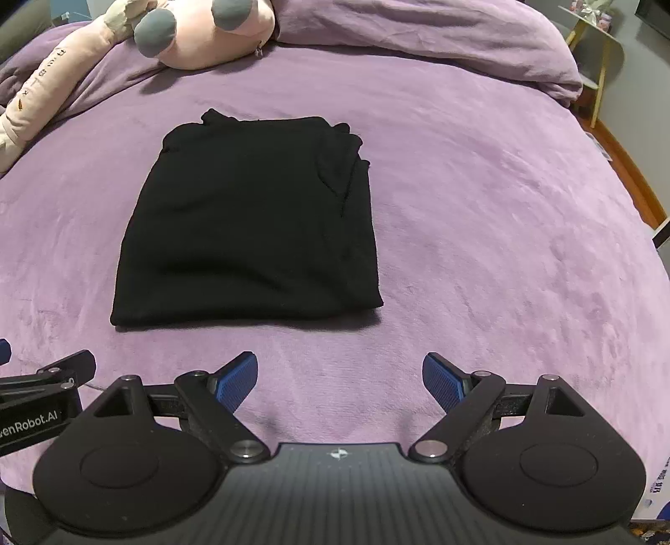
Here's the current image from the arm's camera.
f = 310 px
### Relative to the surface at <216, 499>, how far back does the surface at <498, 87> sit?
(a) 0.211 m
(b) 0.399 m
(b) 0.399 m

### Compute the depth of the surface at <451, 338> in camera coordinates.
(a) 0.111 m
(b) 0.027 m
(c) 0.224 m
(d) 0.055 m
(c) 0.224 m

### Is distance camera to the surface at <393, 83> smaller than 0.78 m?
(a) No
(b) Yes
(b) Yes

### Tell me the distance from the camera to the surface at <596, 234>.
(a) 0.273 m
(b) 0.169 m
(a) 0.273 m

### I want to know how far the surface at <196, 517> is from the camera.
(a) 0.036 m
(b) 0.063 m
(a) 0.036 m

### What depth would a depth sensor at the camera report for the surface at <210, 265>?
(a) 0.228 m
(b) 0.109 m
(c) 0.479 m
(a) 0.228 m

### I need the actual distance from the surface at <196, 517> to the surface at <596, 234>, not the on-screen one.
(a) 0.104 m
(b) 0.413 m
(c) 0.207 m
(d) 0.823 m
(b) 0.413 m

